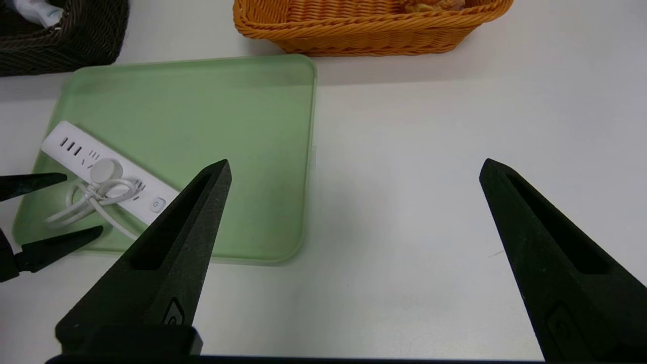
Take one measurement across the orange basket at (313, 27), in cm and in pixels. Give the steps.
Physical size ~ 25.6 cm
Opposite edges: (236, 28), (475, 28)
Apparent size = 475 - 236 = 239 px
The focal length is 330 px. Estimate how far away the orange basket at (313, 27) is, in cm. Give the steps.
Distance from the camera = focal length * physical size / apparent size = 330 * 25.6 / 239 = 35.3 cm
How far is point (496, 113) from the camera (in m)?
0.373
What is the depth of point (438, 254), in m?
0.334
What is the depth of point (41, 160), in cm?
44.8
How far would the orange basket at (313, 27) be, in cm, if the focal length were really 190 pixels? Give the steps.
Distance from the camera = focal length * physical size / apparent size = 190 * 25.6 / 239 = 20.4 cm
